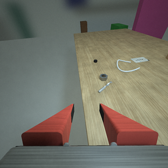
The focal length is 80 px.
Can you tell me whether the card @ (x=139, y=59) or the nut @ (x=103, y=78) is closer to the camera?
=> the nut
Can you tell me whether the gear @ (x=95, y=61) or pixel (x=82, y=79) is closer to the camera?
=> pixel (x=82, y=79)
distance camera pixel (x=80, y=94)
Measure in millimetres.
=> 1127 mm
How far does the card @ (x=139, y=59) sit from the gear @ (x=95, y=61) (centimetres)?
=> 26.0 cm
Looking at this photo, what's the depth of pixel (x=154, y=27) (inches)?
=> 49.7 in
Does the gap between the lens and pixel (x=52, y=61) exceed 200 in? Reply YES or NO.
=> NO
